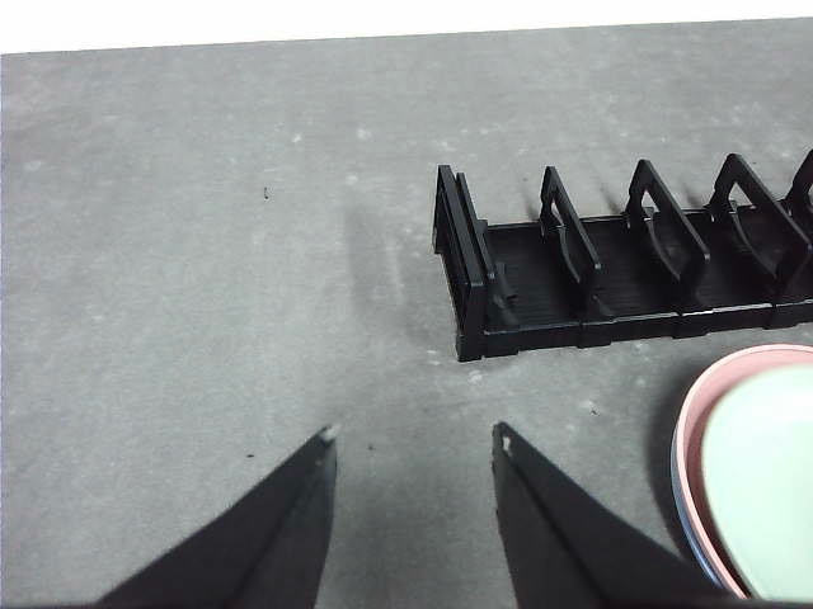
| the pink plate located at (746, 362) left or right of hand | right |
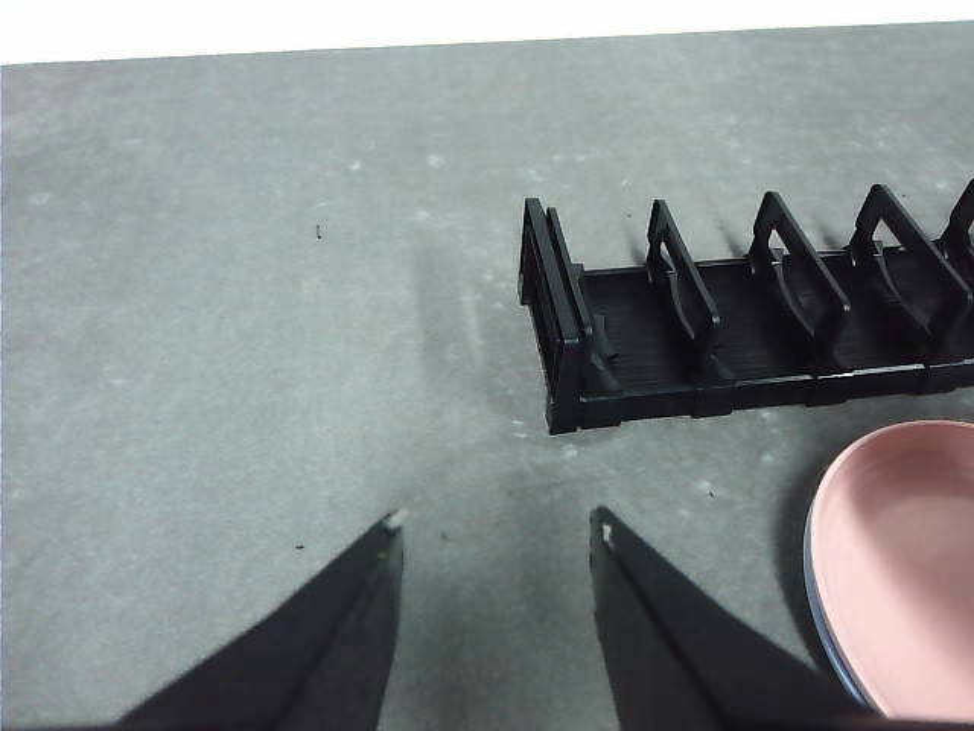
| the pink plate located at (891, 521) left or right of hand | right |
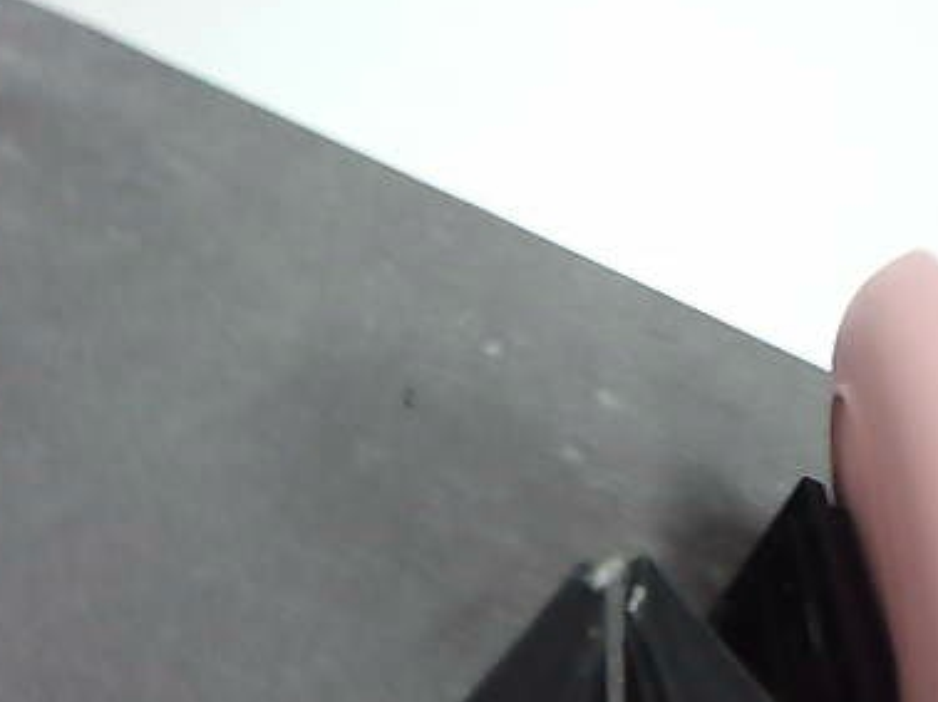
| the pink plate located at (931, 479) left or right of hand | right |
